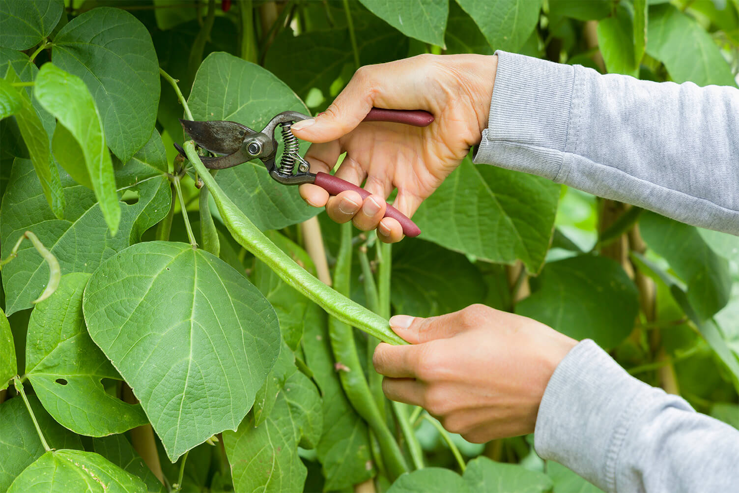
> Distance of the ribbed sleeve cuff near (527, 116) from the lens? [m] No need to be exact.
0.75 m
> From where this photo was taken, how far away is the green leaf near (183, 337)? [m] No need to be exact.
0.61 m
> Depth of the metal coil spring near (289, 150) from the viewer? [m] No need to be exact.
0.71 m
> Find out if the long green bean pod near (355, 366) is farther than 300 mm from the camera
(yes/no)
yes
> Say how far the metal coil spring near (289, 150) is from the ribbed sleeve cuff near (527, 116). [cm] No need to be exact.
19 cm
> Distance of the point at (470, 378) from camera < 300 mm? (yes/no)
no
